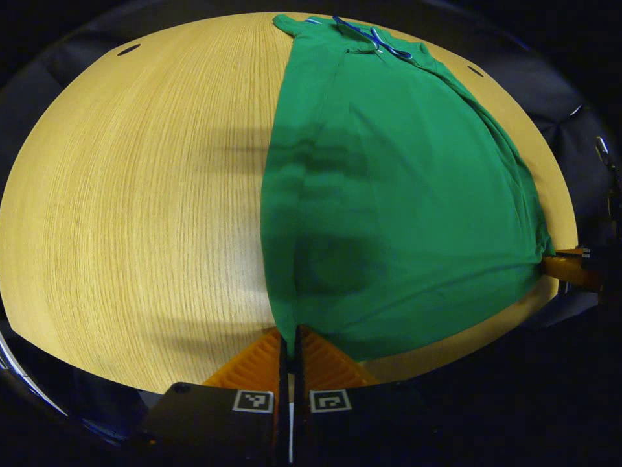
Query: Who is nearer to the camera, the green knit shirt at (391, 194) or the spot at (186, 255)?
Result: spot at (186, 255)
Query: what depth is the spot at (190, 346) at
Use millimeters. Digits only.
Result: 111
Query: Tell me how far it is between the green knit shirt at (391, 194) and the spot at (190, 346). Use millimeters. Digits only.
Result: 197
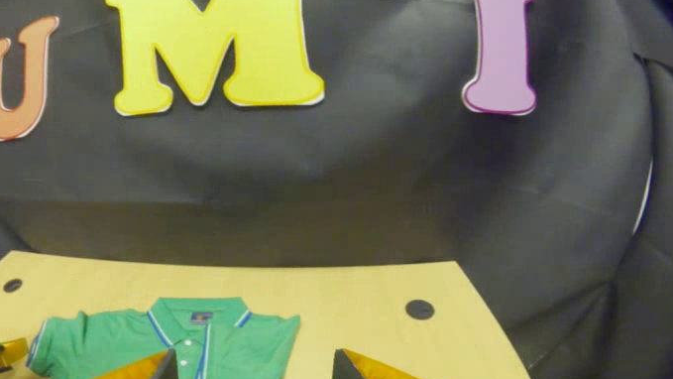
Query: what depth is the wooden table at (372, 317) at
Use millimeters. Digits only.
Result: 507
Query: Tell me how far it is between the wooden table at (372, 317) and the spot at (80, 25). Use millimeters. Digits only.
Result: 801
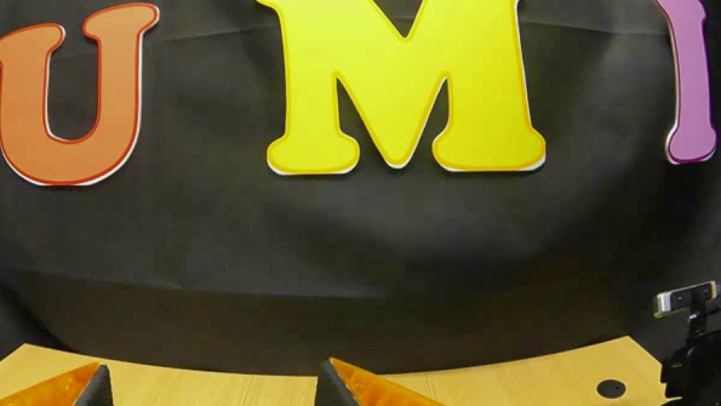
Query: what depth is the spot at (439, 349) at
Use millimeters. Digits only.
Result: 527
Query: Tell me how far it is between the spot at (439, 349) and the spot at (200, 384). Use millimeters. Digits only.
Result: 340
